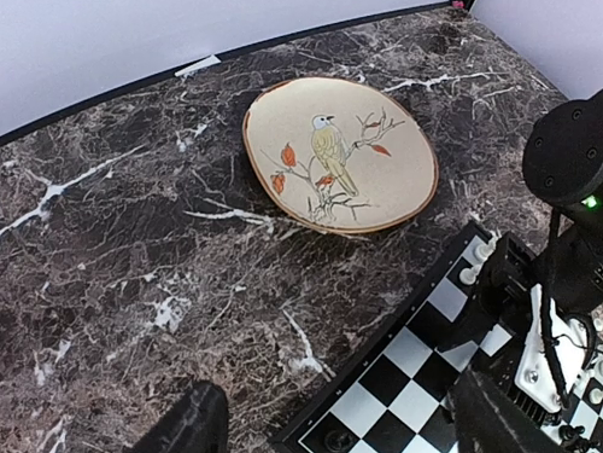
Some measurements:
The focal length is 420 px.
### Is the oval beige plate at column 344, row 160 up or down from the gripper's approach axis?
down

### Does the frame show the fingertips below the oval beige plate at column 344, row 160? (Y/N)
Y

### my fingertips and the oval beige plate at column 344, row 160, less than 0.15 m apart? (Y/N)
N

